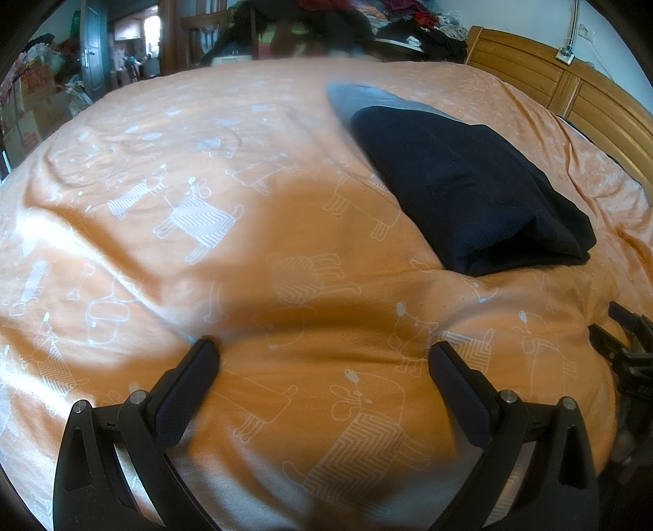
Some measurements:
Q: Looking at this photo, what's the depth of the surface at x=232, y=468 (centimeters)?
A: It's about 6.3 cm away.
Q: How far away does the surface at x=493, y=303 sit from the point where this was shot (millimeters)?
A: Roughly 108 mm from the viewpoint.
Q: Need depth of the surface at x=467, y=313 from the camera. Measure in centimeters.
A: That's 10.6 cm.
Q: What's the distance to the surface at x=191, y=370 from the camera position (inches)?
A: Estimated at 2.9 in.
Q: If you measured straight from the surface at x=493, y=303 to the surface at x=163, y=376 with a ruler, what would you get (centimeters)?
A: Close to 15.0 cm.
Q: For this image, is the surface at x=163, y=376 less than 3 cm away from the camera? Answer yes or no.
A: no
